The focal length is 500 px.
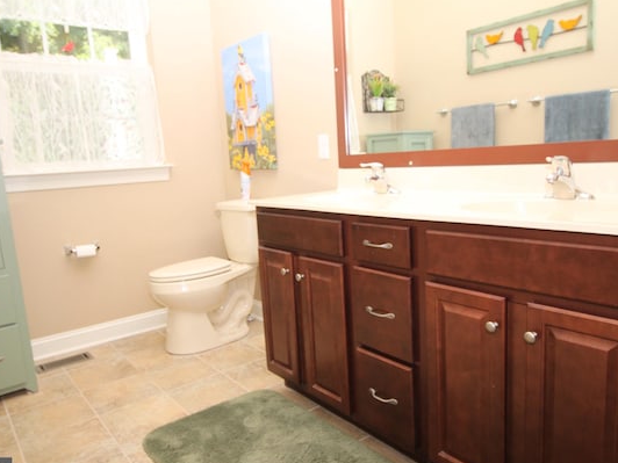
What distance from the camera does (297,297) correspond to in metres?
2.01

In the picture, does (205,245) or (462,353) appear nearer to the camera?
(462,353)

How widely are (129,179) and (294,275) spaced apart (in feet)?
4.94

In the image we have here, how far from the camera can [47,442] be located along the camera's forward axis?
195cm

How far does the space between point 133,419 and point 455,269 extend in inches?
59.3

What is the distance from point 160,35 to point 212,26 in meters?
0.35

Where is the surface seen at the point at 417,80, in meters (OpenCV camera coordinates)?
(0.44, -0.61, 2.05)

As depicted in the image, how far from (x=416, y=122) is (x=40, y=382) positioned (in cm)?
219

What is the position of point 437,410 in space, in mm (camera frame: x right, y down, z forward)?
(380, 531, 1496)

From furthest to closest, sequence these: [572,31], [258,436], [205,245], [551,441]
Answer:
[205,245] → [258,436] → [572,31] → [551,441]

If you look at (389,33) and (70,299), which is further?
(70,299)

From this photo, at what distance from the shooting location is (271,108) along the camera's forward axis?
9.20 ft

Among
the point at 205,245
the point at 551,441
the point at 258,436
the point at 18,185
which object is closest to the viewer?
the point at 551,441

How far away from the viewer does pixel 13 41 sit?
2.59 metres

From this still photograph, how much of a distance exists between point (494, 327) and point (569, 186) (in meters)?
0.55

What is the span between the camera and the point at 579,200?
5.00ft

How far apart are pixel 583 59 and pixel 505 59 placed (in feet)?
0.88

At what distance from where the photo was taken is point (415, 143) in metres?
2.07

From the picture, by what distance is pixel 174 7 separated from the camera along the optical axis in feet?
10.1

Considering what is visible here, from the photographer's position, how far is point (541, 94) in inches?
65.8

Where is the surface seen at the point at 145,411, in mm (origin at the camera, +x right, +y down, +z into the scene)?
(-703, 775, 2157)

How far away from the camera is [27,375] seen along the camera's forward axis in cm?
234

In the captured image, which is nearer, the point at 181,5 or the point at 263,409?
the point at 263,409
